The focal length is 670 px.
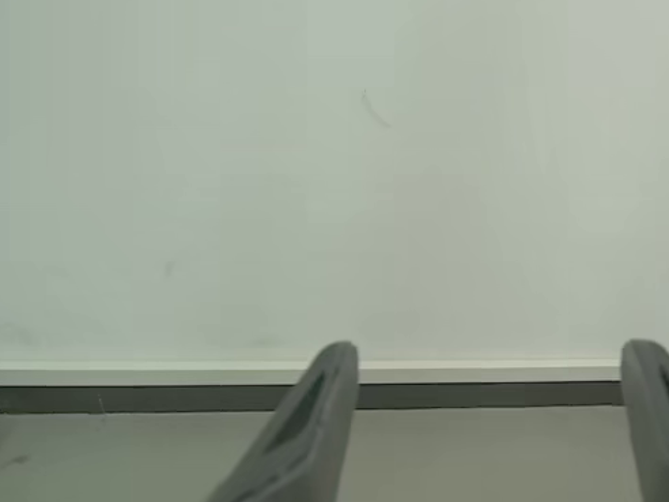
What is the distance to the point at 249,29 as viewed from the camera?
0.62 metres

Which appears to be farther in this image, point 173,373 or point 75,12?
point 173,373

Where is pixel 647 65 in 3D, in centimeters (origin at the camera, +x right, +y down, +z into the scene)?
(29.1, -17.7, 60.1)

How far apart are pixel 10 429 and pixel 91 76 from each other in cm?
39.0

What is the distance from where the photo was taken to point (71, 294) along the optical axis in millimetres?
729

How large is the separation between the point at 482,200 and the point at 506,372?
0.21 m

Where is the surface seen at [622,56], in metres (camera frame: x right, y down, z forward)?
(0.264, -0.182, 0.599)

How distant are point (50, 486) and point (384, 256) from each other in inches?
15.86

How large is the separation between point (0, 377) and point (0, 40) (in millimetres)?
337

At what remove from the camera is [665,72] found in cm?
60.1

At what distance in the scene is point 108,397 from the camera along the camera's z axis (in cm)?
77.9

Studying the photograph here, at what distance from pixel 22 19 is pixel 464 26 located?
14.32 inches

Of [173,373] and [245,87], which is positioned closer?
[245,87]

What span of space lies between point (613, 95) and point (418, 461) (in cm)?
42.9

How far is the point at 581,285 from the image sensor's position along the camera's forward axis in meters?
0.70

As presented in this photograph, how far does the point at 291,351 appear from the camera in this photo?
75.1 cm

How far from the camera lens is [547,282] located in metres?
0.70

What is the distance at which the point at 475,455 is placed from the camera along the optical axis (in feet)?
2.32

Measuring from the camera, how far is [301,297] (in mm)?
723

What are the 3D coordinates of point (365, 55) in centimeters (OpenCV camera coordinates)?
(3.0, -17.1, 61.8)
